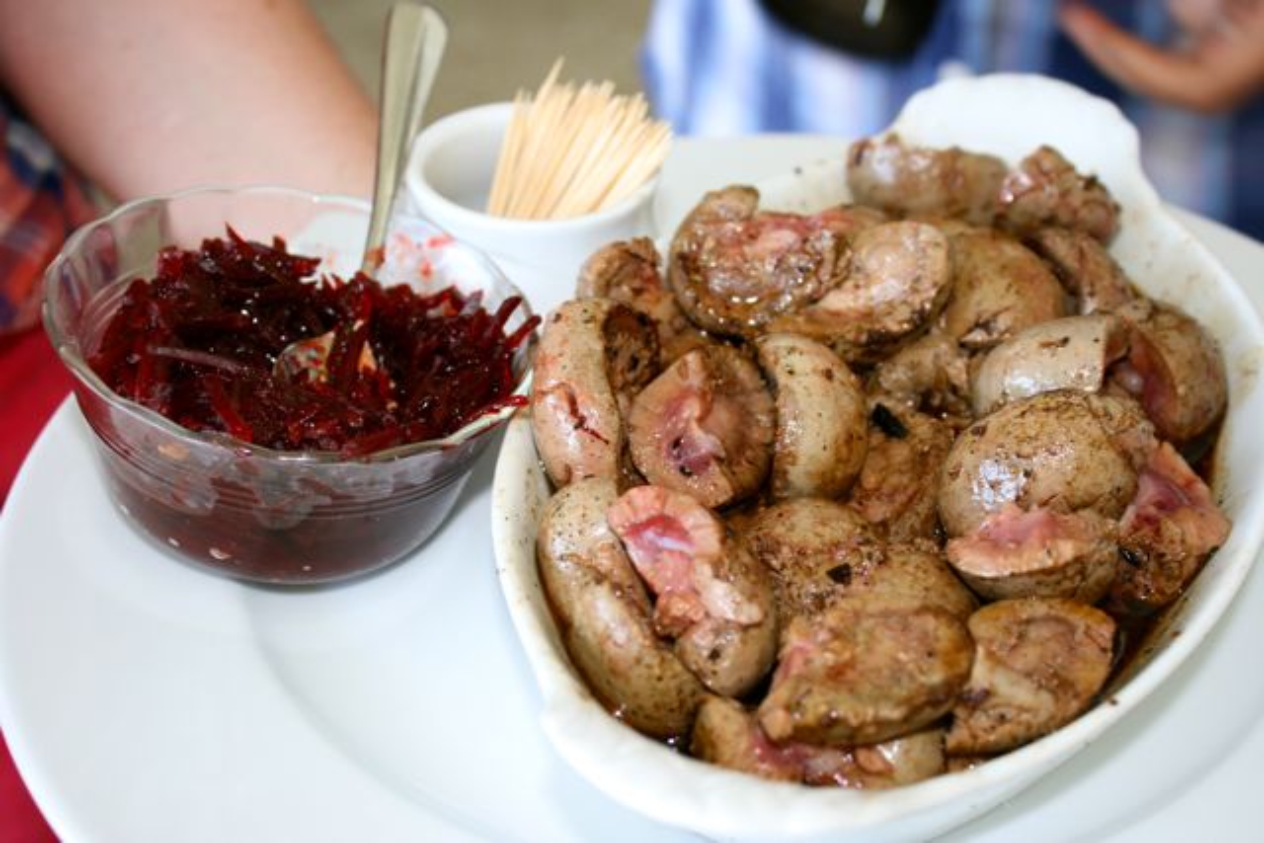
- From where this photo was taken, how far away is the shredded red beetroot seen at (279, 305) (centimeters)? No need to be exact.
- The depth is 49cm.
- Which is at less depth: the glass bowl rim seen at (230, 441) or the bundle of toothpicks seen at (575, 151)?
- I'd say the glass bowl rim.
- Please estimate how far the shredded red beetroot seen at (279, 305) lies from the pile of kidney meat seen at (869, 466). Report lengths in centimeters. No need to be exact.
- Approximately 15cm.
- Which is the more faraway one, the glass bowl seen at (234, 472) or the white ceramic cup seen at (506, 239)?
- My answer is the white ceramic cup.
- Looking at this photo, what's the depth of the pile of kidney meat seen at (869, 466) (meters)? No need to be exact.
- 0.46m or so.
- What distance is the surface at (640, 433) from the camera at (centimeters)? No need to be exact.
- Roughly 44cm.
